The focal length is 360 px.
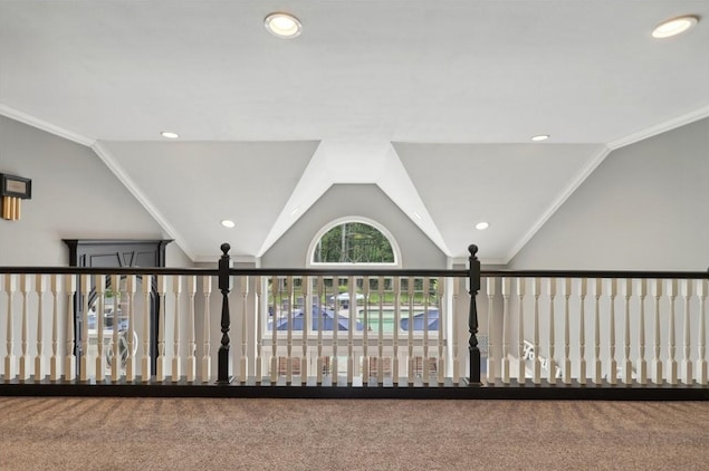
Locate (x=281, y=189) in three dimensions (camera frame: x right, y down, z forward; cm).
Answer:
(-93, -59, 460)

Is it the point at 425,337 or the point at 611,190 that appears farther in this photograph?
the point at 611,190

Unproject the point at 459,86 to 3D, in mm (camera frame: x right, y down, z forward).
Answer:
(723, -1027, 2471)

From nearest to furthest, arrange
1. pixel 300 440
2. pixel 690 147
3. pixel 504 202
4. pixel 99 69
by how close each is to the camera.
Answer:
pixel 300 440
pixel 99 69
pixel 690 147
pixel 504 202

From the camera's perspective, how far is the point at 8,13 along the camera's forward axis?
1757 millimetres

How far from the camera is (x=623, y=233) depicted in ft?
12.3

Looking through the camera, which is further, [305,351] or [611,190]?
[611,190]

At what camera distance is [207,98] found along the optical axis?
8.86 ft

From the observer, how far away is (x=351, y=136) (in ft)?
12.0

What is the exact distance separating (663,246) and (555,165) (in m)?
1.35

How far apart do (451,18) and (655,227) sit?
9.90 feet

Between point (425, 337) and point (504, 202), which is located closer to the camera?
point (425, 337)

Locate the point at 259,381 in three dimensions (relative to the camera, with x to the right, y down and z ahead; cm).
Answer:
(-62, 95, 234)

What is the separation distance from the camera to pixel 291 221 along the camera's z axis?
6.35m

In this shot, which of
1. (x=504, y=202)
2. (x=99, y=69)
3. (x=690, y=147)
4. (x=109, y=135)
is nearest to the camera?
(x=99, y=69)

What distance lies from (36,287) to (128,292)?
0.59m

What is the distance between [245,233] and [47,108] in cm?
294

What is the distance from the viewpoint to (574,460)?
1655mm

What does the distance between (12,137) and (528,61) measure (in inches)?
159

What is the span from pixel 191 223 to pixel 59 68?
10.7ft

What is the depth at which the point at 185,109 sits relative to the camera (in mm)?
2925

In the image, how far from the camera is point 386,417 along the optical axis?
79.8 inches

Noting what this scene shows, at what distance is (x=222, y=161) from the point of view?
4157 millimetres
